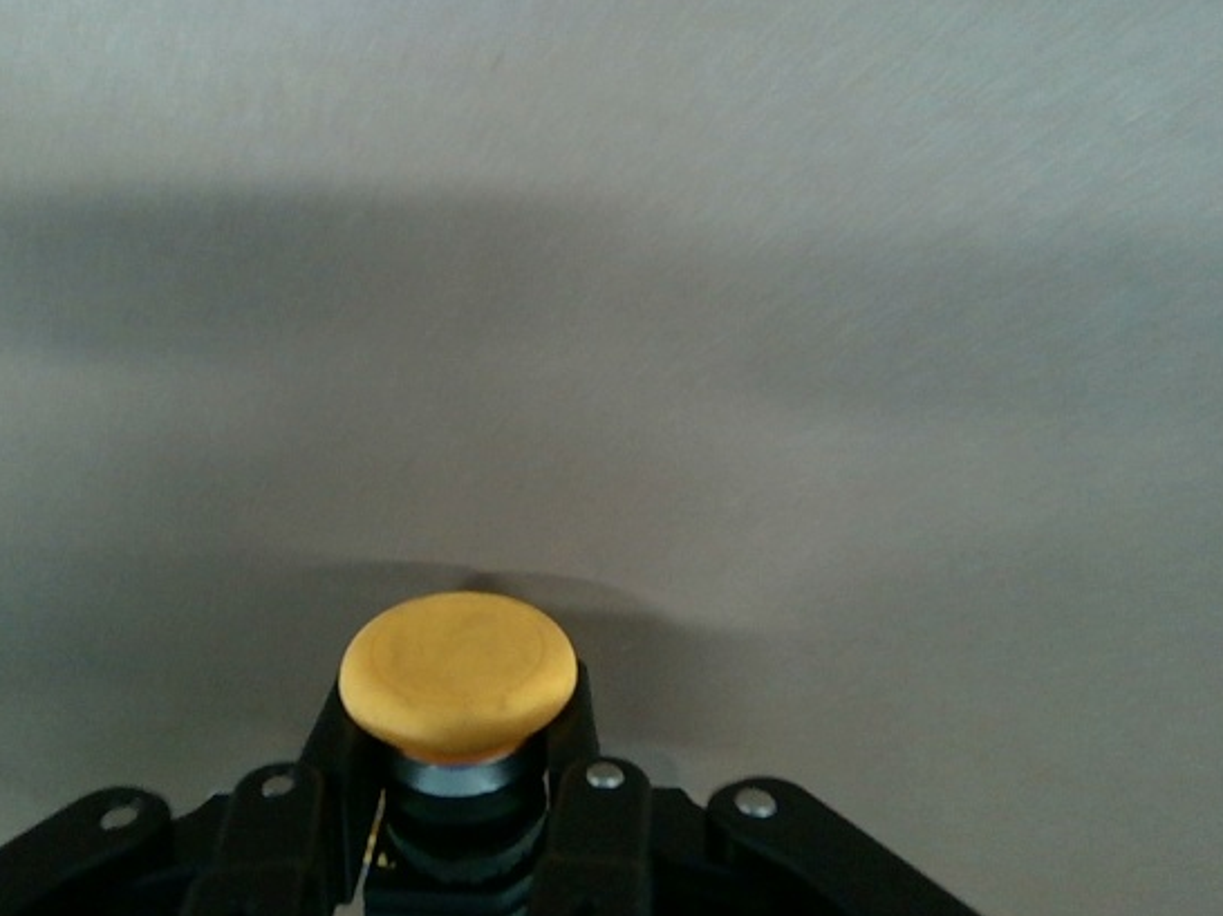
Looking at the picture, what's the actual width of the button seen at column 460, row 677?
0.04 metres
